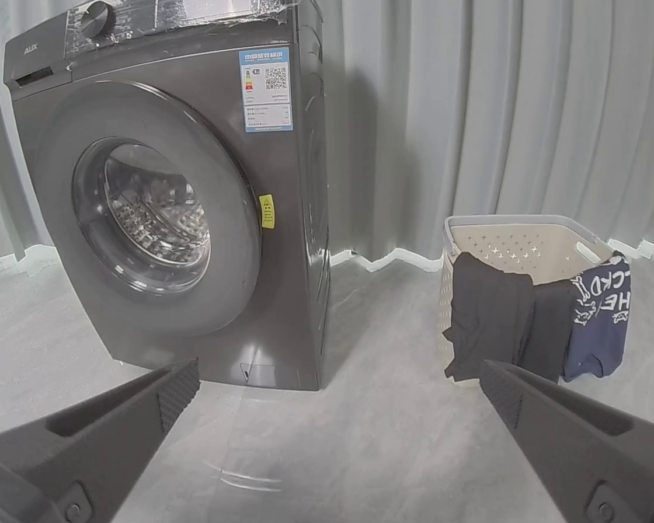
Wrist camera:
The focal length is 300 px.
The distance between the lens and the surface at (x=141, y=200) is 53.4 cm.
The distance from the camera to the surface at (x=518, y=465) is 51.4 cm.
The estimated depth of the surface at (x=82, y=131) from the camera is 37.0 cm.
